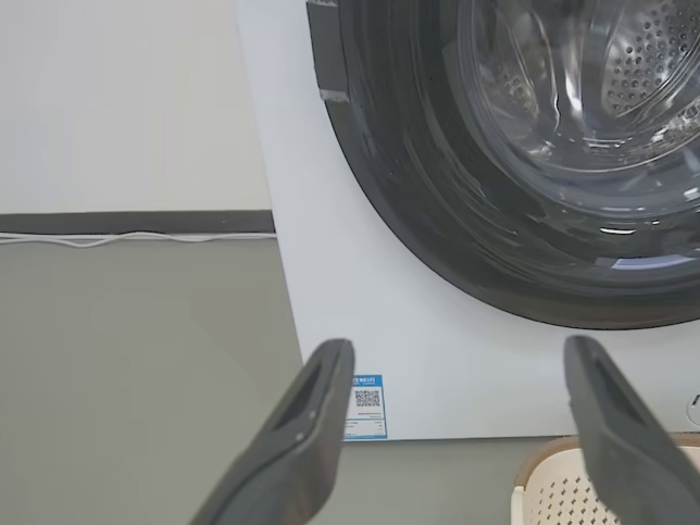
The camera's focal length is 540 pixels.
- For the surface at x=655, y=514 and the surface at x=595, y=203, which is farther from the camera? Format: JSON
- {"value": "surface at x=595, y=203"}
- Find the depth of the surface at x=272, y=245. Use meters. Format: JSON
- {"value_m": 1.082}
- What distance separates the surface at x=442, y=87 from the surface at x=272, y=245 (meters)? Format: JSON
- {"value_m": 0.729}
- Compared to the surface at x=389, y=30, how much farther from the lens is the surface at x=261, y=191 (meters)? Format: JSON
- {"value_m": 0.687}
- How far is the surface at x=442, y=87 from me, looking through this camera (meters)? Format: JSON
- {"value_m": 0.390}
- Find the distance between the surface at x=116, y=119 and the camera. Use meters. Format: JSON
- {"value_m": 0.978}
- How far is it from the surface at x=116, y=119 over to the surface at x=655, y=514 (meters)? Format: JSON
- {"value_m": 1.042}
